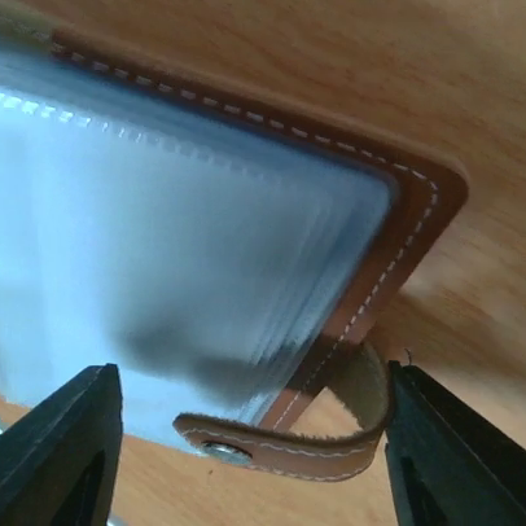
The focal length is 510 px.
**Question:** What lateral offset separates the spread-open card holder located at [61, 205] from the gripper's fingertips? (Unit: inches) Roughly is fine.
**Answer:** Left: 1 in

